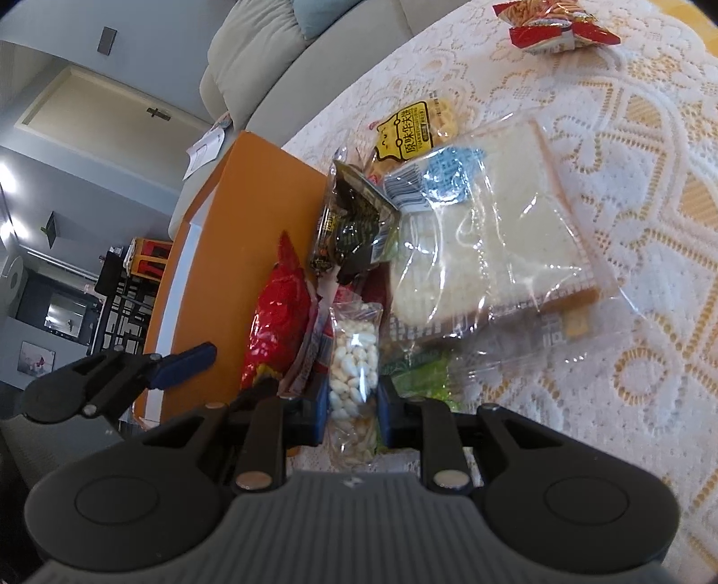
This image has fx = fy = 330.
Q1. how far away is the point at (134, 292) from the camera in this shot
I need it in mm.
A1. About 2906mm.

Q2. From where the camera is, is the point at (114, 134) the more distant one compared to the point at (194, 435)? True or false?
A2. True.

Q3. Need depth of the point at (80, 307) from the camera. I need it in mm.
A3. About 3505mm.

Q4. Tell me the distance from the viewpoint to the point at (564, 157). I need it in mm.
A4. About 159mm.

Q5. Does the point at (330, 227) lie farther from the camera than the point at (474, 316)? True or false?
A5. True.

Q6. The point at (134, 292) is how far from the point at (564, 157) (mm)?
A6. About 3613mm.

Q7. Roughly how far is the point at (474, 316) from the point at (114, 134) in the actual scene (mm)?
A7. About 3073mm.

